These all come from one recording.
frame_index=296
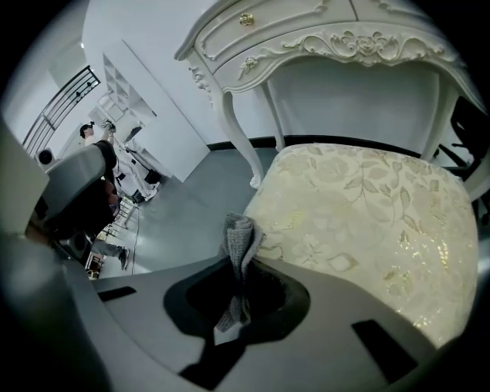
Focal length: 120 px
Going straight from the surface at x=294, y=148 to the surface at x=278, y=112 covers 69.6 cm.
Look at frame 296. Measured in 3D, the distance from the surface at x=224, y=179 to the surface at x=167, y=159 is 76.8 cm.
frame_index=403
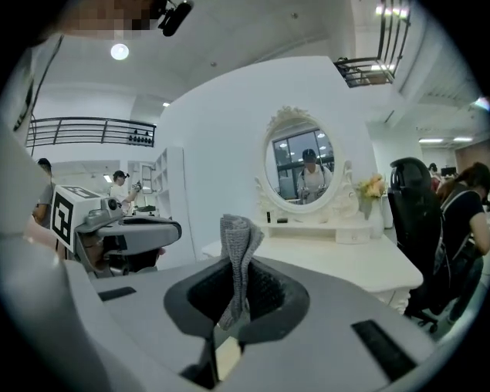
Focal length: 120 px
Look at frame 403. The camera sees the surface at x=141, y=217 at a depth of 14.8 cm.
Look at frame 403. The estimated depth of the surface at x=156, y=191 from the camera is 195.0 cm.
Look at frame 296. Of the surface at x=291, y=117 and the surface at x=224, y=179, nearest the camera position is the surface at x=291, y=117.
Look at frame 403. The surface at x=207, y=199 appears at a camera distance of 127.2 cm.
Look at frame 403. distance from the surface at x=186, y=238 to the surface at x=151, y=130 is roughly 363.3 cm
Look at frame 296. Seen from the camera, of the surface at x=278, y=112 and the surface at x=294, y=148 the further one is the surface at x=278, y=112.
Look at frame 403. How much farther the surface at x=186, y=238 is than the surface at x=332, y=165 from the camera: 96.7 cm.
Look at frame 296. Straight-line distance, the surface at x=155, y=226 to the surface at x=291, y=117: 173.6 cm.
